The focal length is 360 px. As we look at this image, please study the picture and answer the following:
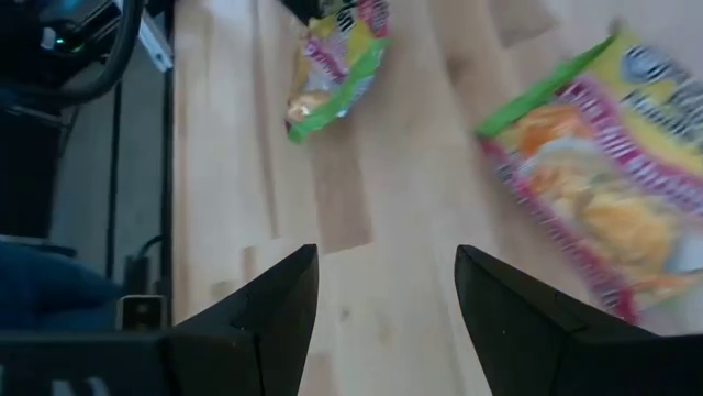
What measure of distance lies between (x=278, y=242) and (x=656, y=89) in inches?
11.12

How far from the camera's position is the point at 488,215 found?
24.4cm

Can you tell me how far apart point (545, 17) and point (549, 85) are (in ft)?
0.242

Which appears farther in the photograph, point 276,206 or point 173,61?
point 173,61

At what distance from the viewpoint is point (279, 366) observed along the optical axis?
0.229 feet

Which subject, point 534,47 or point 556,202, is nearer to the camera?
point 556,202

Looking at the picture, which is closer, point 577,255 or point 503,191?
point 577,255

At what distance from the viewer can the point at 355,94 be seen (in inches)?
10.44

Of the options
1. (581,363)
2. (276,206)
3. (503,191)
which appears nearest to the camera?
(581,363)

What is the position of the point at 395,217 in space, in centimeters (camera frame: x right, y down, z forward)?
(3.1, 1.3, 27.5)

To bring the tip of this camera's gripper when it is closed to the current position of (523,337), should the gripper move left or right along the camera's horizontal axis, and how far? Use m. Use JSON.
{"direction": "right", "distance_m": 0.023}

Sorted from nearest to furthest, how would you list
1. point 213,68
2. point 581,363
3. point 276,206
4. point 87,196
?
point 581,363, point 276,206, point 213,68, point 87,196

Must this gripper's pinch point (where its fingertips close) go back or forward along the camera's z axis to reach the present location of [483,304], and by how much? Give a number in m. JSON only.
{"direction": "back", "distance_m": 0.022}

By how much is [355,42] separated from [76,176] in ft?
7.781

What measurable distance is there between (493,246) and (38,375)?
9.36 inches

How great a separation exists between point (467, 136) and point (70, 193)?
2415mm

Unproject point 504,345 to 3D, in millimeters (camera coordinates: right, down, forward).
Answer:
(33, 32, 78)

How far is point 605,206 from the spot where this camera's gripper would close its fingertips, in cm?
13.6

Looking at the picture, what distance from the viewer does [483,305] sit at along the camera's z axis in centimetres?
8.7

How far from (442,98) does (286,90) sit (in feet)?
0.534

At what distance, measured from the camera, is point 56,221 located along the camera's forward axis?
1.983m

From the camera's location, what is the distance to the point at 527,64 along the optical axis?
25.4cm

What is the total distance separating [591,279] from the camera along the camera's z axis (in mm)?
195

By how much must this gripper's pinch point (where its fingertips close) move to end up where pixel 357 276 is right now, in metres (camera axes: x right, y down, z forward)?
(-0.010, 0.041, 0.170)

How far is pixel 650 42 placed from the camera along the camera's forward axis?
22.2cm

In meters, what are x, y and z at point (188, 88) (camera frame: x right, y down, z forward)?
(-0.207, -0.137, 0.436)

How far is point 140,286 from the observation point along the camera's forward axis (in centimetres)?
34.6
